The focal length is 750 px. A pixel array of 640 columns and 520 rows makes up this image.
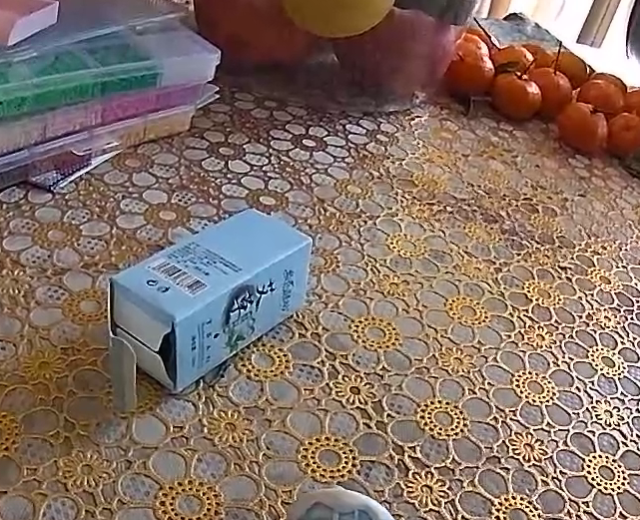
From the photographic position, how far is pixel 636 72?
2.141 feet

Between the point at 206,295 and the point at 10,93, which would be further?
the point at 10,93

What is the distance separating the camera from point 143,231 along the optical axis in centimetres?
30.8

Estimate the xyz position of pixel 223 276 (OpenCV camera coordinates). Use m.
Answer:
(-0.031, 0.005, 0.242)

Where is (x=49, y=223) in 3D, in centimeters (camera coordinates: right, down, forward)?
(-11.2, -1.8, 29.9)

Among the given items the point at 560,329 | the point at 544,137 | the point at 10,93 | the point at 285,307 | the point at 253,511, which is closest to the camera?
the point at 253,511

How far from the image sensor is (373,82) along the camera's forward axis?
454 mm

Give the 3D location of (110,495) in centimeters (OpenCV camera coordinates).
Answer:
(-6.2, 6.7, 20.4)

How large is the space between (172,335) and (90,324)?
4.9 cm

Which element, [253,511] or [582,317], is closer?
[253,511]

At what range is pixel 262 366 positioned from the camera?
0.852 ft

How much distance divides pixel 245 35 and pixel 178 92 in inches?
3.52

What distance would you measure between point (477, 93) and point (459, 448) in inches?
12.53

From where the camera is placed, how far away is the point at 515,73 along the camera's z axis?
498 millimetres

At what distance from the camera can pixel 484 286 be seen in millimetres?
331

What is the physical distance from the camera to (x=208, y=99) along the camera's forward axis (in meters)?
0.415

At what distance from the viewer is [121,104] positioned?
0.339 meters

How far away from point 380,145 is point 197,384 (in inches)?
8.51

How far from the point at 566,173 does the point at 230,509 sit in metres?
0.333

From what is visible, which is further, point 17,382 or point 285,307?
point 285,307

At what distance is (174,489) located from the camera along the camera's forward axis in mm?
211

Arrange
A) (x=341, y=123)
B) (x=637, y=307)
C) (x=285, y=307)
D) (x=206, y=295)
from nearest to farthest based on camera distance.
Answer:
(x=206, y=295)
(x=285, y=307)
(x=637, y=307)
(x=341, y=123)

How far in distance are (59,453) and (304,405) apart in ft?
0.274
